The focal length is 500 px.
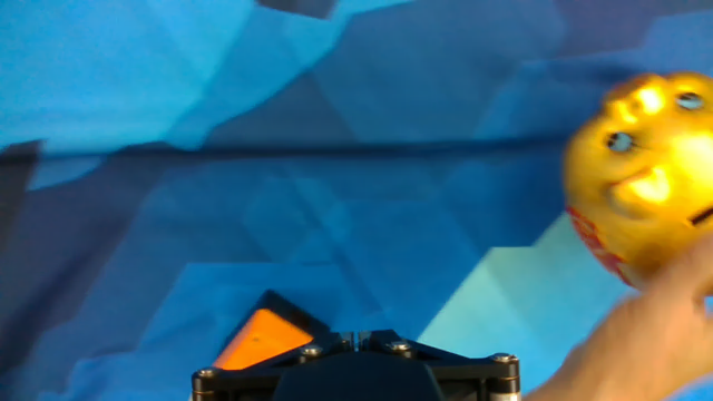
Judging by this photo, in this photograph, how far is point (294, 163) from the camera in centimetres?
39.6

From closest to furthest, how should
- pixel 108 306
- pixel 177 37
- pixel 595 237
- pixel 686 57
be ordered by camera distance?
pixel 595 237, pixel 177 37, pixel 686 57, pixel 108 306

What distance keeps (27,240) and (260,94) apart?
0.223 meters

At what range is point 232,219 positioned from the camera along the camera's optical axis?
16.15 inches

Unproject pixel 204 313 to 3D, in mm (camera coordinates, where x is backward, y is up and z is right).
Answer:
(-440, -92, -137)

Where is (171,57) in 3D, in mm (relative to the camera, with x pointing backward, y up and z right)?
(-360, 107, -135)

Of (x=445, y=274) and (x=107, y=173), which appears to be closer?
(x=107, y=173)

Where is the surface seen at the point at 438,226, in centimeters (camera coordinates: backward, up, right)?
(-42.5, -1.6, 6.5)

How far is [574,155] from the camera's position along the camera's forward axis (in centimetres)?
30.4

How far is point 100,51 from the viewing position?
1.166ft

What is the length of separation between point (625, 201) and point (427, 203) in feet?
0.542

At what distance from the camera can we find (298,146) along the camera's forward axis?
38.9 centimetres

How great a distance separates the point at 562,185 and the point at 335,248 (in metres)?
0.195

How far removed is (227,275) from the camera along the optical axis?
0.428 meters

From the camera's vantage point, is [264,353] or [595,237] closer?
[595,237]

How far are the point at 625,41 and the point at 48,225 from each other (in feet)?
1.529

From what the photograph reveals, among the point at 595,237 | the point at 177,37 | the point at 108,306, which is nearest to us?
the point at 595,237

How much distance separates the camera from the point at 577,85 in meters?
0.386

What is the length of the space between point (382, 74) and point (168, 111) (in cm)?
16.1

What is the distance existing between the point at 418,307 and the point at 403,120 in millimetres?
172

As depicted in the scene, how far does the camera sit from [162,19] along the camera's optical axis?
0.350 m

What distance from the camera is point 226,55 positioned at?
1.187ft
